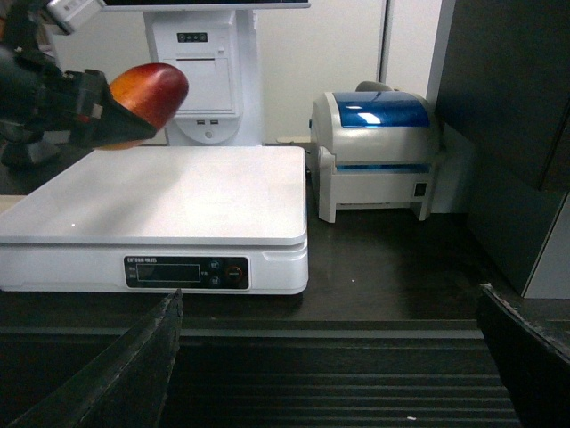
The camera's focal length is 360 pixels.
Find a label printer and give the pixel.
(x=378, y=152)
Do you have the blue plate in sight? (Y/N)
N
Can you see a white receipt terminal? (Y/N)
Y
